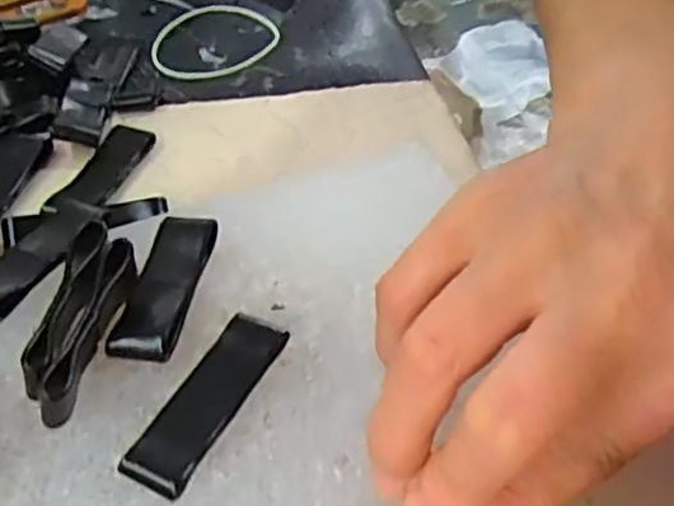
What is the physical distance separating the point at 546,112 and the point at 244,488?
1.624 m

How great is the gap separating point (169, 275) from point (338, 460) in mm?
75

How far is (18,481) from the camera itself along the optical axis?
0.626 feet

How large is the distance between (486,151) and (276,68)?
1.061 metres

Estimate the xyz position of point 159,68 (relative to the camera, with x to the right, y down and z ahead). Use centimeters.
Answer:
(-9.0, -9.4, 38.6)

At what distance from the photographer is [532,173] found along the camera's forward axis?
0.195 m

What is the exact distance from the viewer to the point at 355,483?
19.6 cm

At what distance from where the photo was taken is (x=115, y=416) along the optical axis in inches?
8.05

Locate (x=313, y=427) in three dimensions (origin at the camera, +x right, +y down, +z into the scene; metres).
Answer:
(-0.006, 0.047, 0.206)

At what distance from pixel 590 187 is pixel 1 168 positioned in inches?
8.33

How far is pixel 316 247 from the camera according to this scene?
0.253 m

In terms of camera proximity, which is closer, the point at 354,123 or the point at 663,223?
the point at 663,223

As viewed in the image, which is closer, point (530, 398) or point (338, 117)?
point (530, 398)

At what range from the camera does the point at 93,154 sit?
296mm

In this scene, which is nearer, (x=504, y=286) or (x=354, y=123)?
(x=504, y=286)

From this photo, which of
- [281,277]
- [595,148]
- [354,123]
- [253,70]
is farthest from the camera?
[253,70]

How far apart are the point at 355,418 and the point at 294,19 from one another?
279mm

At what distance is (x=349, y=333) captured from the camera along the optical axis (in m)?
0.227

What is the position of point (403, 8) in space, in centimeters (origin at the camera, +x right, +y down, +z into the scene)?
(18.1, -66.2, 205.6)

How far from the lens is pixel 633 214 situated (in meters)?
0.176

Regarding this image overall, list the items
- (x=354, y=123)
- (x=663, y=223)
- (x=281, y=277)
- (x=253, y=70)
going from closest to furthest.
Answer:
(x=663, y=223)
(x=281, y=277)
(x=354, y=123)
(x=253, y=70)

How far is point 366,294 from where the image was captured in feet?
0.774

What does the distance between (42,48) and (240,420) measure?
221 millimetres
